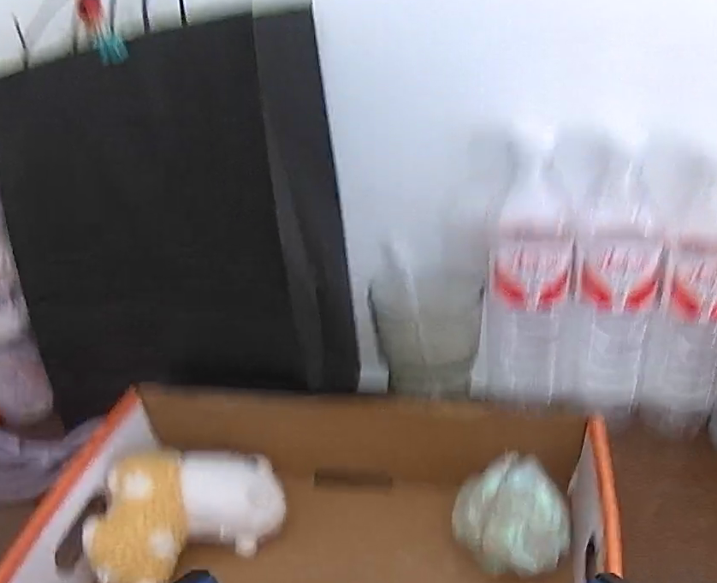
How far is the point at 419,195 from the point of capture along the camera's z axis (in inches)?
19.06

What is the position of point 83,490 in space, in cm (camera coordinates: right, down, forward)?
(-18.3, 12.1, 37.6)

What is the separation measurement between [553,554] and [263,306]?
0.789 ft

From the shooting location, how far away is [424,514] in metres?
0.400

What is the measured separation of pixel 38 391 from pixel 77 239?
200 millimetres

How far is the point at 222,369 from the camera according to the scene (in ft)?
1.502

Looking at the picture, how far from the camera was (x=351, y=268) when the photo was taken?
525 millimetres

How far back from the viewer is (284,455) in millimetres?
438

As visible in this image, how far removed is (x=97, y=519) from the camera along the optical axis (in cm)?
35.6

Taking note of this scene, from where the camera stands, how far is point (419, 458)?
41.0cm

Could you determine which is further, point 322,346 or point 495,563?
point 322,346

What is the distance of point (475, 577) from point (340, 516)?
10.2 cm

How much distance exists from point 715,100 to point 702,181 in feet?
0.212

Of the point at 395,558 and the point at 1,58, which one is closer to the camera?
the point at 395,558

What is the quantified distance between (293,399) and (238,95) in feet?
0.668

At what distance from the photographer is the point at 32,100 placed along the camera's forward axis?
415 millimetres

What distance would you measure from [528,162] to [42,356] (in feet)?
1.509

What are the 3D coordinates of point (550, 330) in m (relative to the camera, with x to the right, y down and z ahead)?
(0.137, 0.025, 0.443)

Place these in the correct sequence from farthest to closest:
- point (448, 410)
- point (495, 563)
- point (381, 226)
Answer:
1. point (381, 226)
2. point (448, 410)
3. point (495, 563)

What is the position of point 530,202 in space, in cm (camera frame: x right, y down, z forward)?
(11.5, -6.3, 42.1)

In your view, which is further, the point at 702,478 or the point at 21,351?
the point at 21,351

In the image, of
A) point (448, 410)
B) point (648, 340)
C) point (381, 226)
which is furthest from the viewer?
point (381, 226)

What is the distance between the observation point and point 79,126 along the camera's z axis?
1.356ft
